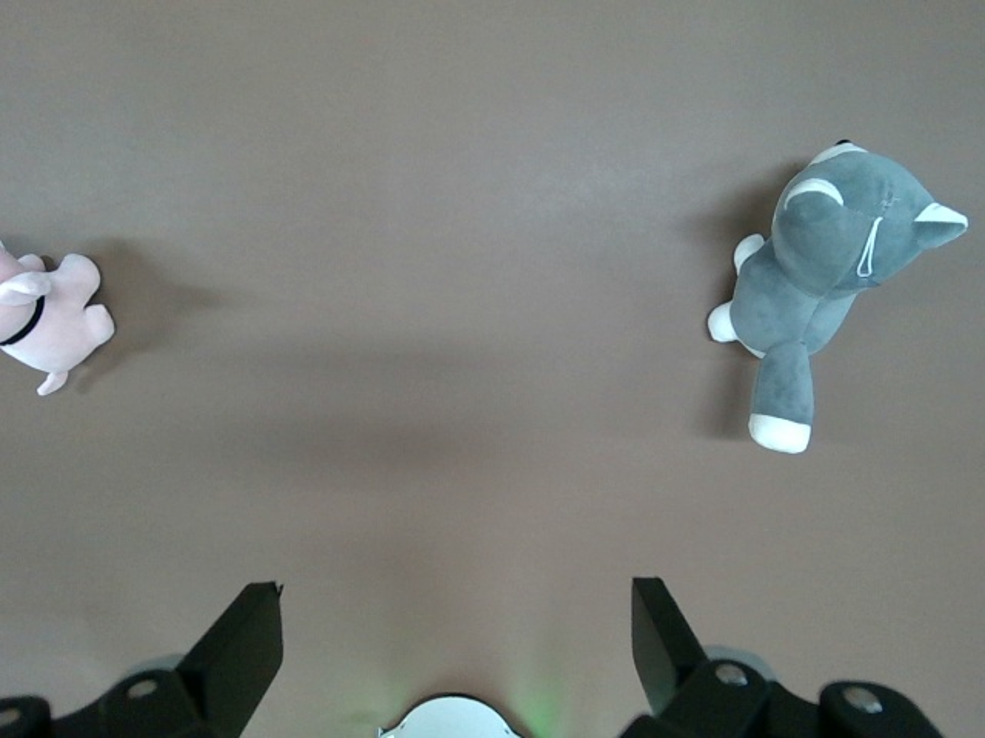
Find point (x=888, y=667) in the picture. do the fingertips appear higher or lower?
The fingertips are higher in the picture.
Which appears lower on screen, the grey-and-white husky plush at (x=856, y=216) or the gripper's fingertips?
In the picture, the gripper's fingertips appear lower than the grey-and-white husky plush at (x=856, y=216).
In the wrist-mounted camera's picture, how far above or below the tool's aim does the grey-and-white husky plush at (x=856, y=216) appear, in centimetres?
Offset is 14.4 centimetres up.
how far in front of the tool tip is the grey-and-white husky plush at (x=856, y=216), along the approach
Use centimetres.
30.3 centimetres forward.
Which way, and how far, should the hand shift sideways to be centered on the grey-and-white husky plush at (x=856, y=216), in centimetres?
Just about 28.9 centimetres to the right.
